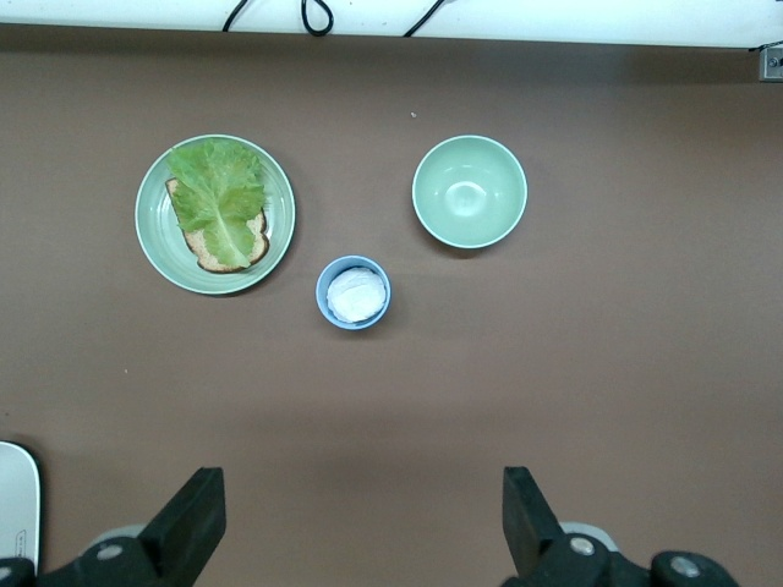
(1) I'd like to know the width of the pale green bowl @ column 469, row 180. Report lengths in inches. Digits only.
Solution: 5.3
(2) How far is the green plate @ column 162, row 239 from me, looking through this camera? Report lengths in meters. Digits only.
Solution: 0.596
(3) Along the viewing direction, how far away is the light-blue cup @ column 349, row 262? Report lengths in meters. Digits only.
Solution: 0.537
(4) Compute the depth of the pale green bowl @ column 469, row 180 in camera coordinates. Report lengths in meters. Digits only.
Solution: 0.598
